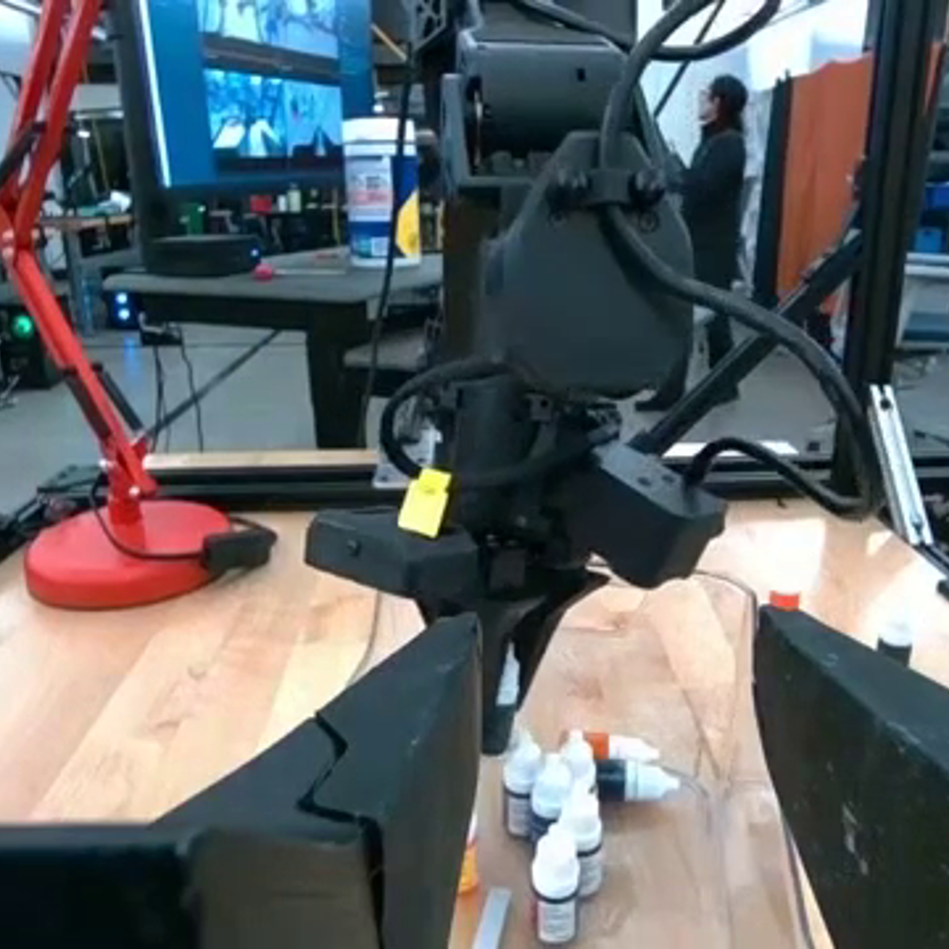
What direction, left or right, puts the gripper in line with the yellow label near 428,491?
Left.
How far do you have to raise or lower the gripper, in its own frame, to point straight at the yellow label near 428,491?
54 mm down.
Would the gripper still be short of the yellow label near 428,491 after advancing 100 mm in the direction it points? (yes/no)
Yes.
